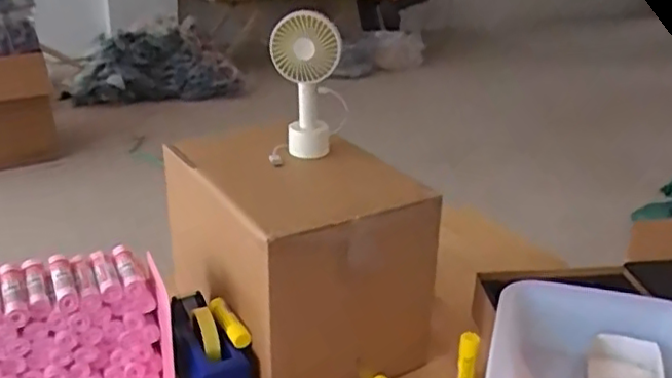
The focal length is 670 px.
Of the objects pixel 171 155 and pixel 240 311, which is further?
pixel 171 155

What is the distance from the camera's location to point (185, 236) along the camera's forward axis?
1.156 m

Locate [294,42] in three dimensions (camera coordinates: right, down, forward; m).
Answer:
(-0.059, -0.206, 0.936)

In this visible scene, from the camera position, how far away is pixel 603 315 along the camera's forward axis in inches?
35.72

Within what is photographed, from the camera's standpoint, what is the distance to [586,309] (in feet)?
2.995

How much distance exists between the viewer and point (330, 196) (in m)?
1.153

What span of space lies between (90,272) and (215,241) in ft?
0.869

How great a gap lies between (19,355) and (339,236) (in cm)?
44.9

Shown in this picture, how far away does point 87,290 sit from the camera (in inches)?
34.92

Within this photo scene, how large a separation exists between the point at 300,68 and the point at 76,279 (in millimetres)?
436

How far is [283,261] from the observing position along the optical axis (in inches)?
31.72

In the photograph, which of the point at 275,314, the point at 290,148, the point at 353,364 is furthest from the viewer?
the point at 290,148

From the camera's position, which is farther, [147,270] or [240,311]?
[147,270]

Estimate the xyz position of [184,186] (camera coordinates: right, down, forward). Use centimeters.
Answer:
(-24.5, -0.4, 106.8)

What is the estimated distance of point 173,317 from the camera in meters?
0.988

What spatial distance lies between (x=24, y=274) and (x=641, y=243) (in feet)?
3.354

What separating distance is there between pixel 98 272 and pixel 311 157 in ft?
1.212

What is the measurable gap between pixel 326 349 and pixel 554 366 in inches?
12.19

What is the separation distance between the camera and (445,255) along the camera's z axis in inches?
65.68

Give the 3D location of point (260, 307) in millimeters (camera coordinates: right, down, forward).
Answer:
(-96, 150, 841)

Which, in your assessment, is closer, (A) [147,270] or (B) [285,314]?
(B) [285,314]

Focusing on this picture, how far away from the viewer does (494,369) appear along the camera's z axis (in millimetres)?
788

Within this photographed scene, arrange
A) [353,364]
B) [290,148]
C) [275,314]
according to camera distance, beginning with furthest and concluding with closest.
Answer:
[290,148] > [353,364] > [275,314]
